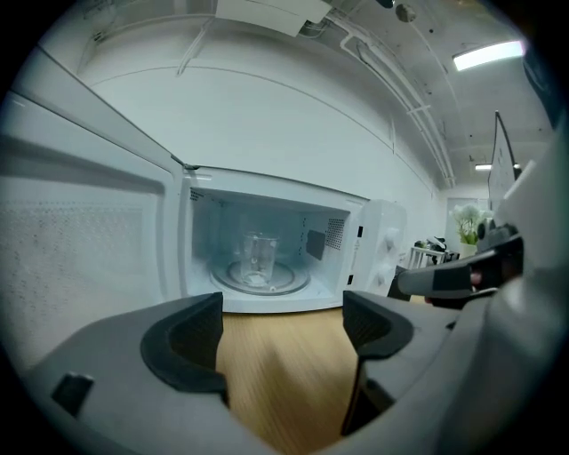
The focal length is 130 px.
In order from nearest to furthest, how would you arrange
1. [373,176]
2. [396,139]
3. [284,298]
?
[284,298], [373,176], [396,139]

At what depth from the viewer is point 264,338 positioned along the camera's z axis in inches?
7.20

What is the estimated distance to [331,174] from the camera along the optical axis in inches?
44.37

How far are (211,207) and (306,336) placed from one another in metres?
0.374

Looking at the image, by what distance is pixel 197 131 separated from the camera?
709 millimetres

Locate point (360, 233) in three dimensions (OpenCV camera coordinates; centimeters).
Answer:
(15.8, 1.2, 25.5)

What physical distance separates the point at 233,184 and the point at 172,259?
145 millimetres

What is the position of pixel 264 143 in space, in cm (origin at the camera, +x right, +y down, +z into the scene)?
(-14.1, -62.2, 88.9)

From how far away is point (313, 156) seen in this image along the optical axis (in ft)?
3.433

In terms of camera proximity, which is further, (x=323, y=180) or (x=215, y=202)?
(x=323, y=180)

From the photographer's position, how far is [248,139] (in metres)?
0.844

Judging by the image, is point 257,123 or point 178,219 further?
point 257,123

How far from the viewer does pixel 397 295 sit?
0.266 metres

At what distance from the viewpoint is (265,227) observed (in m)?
0.471

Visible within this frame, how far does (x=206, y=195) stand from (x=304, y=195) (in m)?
0.193

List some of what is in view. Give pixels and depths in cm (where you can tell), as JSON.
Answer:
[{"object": "clear cup", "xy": [258, 257]}, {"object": "turntable", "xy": [286, 284], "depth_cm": 29.1}]

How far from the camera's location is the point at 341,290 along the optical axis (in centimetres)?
26.1

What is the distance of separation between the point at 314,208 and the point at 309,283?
181 millimetres
